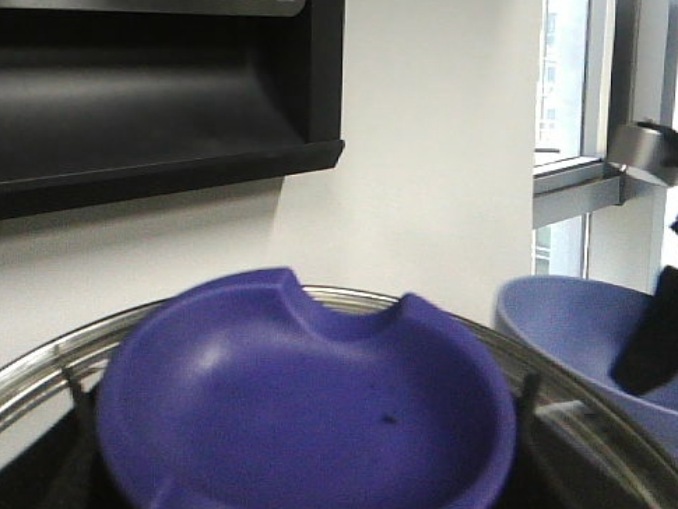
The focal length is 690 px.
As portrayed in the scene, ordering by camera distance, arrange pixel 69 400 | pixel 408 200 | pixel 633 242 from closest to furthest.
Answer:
pixel 69 400, pixel 408 200, pixel 633 242

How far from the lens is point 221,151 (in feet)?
1.581

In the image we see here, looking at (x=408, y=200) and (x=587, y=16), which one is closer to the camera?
(x=408, y=200)

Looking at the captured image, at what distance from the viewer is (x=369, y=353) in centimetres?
12.2

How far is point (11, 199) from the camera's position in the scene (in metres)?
0.382

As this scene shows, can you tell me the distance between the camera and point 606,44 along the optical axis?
1543 mm

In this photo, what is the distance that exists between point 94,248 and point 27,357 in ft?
1.105

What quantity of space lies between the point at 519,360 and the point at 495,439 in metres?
0.095

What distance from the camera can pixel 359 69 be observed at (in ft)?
2.041

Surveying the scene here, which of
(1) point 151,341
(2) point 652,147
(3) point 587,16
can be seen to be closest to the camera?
(1) point 151,341

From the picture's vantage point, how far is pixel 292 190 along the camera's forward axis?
1.980ft

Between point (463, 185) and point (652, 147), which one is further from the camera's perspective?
point (463, 185)

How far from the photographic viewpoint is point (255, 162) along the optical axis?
491 mm

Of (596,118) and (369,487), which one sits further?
(596,118)

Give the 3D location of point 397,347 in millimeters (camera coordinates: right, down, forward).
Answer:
(10, 16, 122)

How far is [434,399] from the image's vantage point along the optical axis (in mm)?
114

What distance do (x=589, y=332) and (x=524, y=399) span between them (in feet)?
1.040

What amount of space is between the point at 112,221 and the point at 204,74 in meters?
0.127

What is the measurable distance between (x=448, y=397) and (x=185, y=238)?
1.486 feet

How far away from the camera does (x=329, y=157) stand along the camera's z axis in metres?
0.533

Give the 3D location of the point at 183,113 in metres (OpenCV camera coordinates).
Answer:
(-0.108, -0.098, 0.473)

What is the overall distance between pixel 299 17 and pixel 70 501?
17.50 inches

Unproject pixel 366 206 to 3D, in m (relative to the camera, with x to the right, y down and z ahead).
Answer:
(0.027, -0.047, 0.667)
